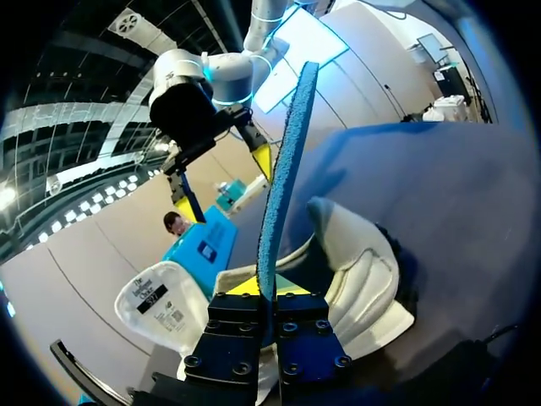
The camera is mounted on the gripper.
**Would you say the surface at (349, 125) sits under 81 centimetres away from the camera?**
no

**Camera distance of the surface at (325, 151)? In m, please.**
0.668 metres

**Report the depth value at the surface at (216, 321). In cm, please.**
7.0 centimetres

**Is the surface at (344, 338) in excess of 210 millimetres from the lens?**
no

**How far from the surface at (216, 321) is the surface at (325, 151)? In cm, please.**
70.6 centimetres

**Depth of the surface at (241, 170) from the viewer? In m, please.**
2.379 metres

